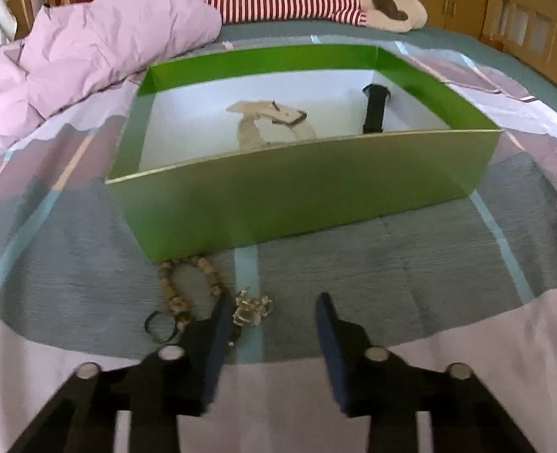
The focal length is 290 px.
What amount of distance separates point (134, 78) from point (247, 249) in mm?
429

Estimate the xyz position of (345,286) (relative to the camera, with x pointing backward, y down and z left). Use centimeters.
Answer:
(-16.7, 3.6, -4.0)

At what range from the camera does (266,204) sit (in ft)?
0.524

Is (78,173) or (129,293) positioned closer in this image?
(129,293)

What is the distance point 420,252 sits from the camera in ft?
0.595

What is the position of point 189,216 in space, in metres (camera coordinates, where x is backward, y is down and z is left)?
(-0.150, -0.006, 0.048)

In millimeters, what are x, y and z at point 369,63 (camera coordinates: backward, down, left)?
(-302, -204, -115)

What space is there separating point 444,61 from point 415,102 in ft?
1.405

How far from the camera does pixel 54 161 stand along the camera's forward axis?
0.829 feet

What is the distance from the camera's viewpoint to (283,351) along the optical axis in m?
0.142

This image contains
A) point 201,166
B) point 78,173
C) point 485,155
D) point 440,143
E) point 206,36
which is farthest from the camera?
point 206,36

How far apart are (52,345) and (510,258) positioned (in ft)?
1.130

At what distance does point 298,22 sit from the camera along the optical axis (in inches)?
28.23

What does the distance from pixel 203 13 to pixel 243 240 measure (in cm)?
56.1

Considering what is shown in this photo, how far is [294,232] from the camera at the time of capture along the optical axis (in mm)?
186

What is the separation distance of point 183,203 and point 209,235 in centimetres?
3.2

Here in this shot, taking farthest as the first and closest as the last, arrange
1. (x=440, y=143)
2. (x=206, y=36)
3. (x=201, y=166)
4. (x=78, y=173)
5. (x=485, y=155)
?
1. (x=206, y=36)
2. (x=78, y=173)
3. (x=485, y=155)
4. (x=440, y=143)
5. (x=201, y=166)

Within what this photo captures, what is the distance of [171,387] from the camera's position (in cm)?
6.4

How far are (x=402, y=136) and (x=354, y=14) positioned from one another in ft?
2.807

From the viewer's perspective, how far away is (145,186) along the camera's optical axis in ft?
0.414

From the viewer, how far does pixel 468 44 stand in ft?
2.607

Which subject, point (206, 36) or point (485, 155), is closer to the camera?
point (485, 155)

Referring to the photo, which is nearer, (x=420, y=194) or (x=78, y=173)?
(x=420, y=194)
